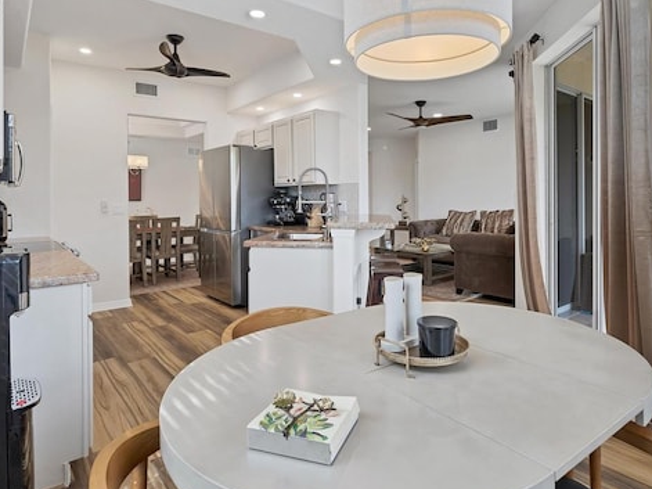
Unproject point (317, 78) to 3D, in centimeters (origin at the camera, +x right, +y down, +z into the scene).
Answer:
(-8, -172, 440)

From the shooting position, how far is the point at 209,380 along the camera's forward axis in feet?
3.68

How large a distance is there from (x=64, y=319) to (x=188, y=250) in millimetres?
5109

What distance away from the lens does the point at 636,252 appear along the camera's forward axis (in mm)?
2090

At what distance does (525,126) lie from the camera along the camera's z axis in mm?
3835

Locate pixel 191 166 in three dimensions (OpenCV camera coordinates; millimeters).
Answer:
(-2829, -1648, 9176)

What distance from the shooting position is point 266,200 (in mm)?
5250

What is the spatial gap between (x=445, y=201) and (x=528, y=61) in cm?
524

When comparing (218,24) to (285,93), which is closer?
(218,24)

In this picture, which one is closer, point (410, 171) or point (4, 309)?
point (4, 309)

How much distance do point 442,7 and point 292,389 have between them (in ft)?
3.57

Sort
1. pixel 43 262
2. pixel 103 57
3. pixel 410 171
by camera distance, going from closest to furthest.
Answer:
pixel 43 262
pixel 103 57
pixel 410 171

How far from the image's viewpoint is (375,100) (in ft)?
21.3

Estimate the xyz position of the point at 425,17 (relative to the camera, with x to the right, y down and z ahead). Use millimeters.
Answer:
(302, -686, 1271)

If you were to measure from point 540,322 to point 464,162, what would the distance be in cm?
742

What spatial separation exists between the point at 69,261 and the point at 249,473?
199 cm

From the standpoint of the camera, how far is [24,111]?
145 inches

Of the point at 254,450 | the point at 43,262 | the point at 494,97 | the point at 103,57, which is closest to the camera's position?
the point at 254,450

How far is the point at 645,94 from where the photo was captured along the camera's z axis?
2002 mm

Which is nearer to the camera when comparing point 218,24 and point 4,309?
point 4,309

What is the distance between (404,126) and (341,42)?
5115mm

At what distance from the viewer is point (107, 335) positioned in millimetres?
4009

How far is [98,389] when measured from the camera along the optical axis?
9.45 ft
